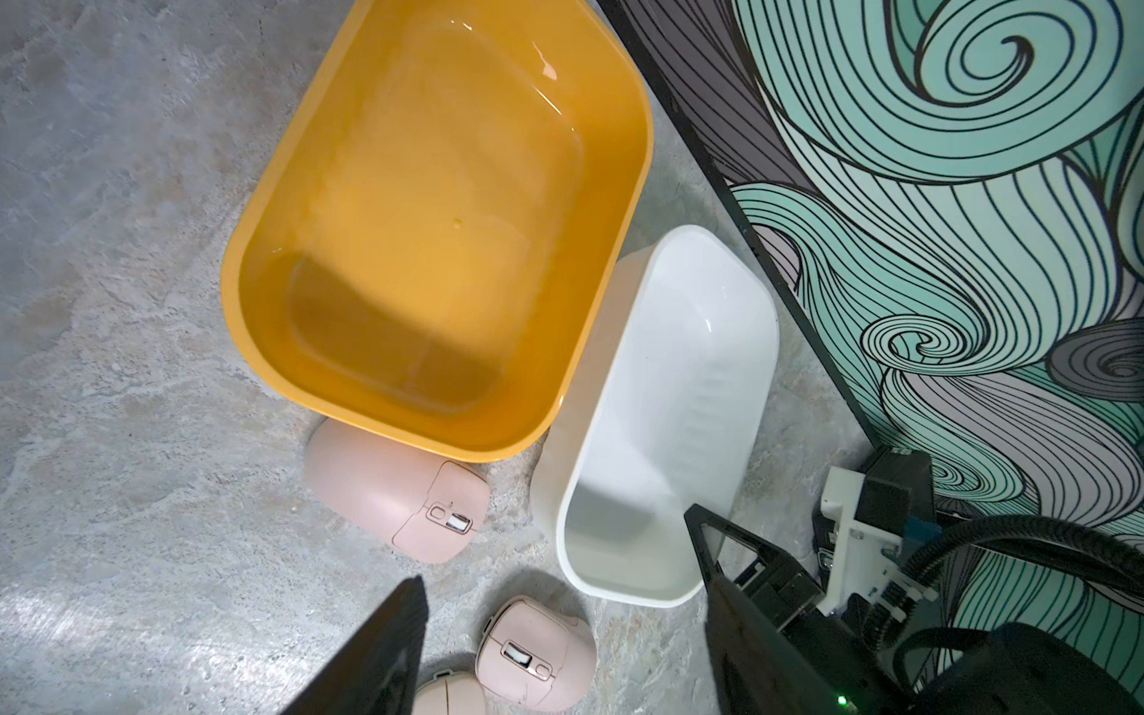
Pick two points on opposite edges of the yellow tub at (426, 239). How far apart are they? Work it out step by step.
True size ≈ 16.7 cm
Opposite edges: (280, 143), (611, 266)
Size in the image = √((611 - 280)² + (266 - 143)²) = 353 px
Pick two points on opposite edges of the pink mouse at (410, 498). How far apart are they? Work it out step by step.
True size ≈ 10.7 cm
Opposite edges: (307, 446), (476, 531)
Size in the image = √((476 - 307)² + (531 - 446)²) = 189 px
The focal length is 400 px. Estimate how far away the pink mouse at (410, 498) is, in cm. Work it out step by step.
Depth = focal length · true size / size in the image = 400 · 10.7 / 189 = 22.6 cm
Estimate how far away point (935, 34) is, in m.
0.26
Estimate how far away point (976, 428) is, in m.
0.53
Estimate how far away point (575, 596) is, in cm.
32.6
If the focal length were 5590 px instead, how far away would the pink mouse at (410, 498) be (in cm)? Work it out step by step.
Depth = focal length · true size / size in the image = 5590 · 10.7 / 189 = 316.5 cm
